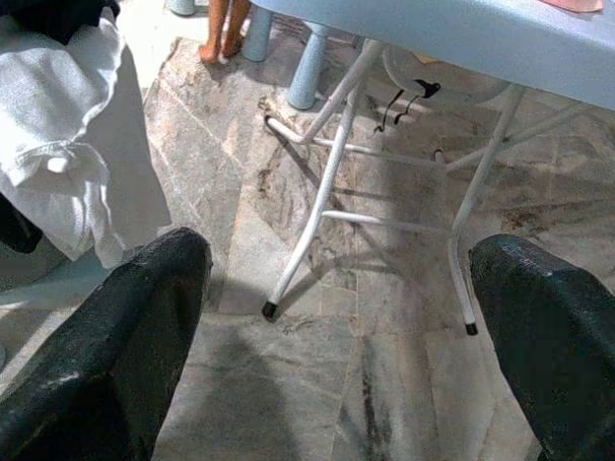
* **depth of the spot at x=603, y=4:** 28 cm.
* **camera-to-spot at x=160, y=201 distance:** 47 cm.
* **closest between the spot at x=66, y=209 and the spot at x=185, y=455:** The spot at x=66, y=209.
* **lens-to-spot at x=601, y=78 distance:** 26 cm.
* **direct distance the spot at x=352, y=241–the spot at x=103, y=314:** 98 cm.
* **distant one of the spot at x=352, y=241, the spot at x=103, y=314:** The spot at x=352, y=241.
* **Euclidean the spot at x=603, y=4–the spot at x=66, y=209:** 41 cm.
